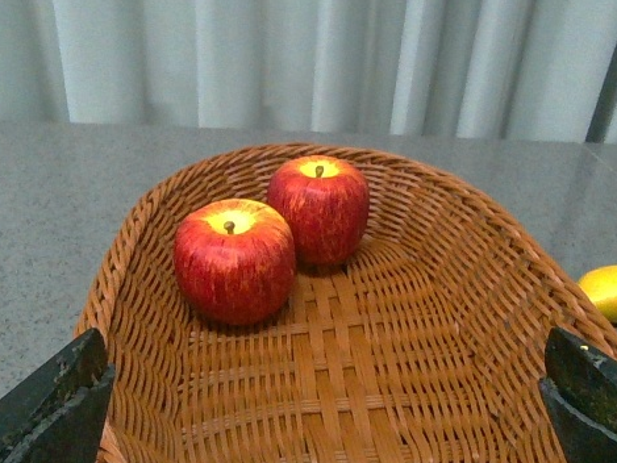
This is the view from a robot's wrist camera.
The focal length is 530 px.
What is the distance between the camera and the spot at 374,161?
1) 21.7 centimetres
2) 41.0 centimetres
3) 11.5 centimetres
2) 41.0 centimetres

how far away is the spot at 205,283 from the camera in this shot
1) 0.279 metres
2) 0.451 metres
1) 0.279 metres

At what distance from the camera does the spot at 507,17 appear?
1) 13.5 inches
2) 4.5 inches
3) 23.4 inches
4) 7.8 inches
3) 23.4 inches

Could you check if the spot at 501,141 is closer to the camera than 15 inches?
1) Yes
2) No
2) No

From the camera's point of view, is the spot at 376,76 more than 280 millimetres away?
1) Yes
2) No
1) Yes

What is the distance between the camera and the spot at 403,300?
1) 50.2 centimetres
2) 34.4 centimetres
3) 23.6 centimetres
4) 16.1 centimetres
2) 34.4 centimetres

